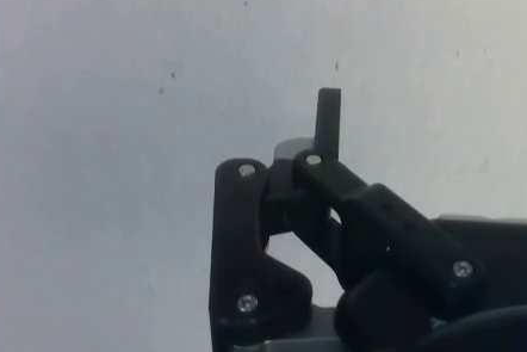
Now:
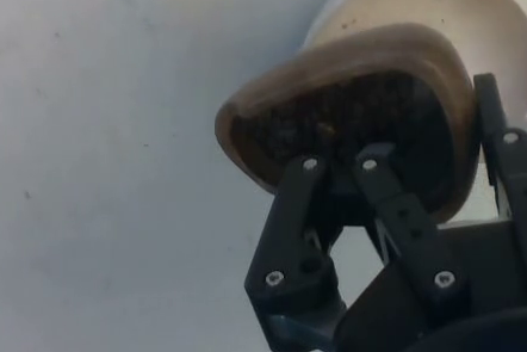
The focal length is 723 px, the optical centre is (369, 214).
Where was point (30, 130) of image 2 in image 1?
[378, 9]
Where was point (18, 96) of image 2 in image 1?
out of view
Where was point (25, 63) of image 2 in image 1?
out of view
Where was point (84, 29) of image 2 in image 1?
out of view
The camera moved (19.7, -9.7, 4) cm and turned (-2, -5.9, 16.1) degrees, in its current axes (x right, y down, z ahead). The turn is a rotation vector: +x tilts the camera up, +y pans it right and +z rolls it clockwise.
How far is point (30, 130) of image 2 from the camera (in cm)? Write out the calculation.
Same point in image 1: (378, 9)
Lens distortion: small
Without the rotation = (378, 9) rotated by (2, 5.9, -16.1) degrees = (391, -24)
Disparity in x = 391 - 30 = 361 px
Pixels from centre = 391 - 369 = 22 px
Depth = (focal length * move right - pixels from centre * move ahead) / disparity = (723 * 19.7 - 22 * 4) / 361 = (14243.1 - 88) / 361 = 14155.1 / 361 = 39.2 cm
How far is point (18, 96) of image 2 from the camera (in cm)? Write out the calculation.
Same point in image 1: out of view, so can't triangulate
Depth: about 38.2 cm
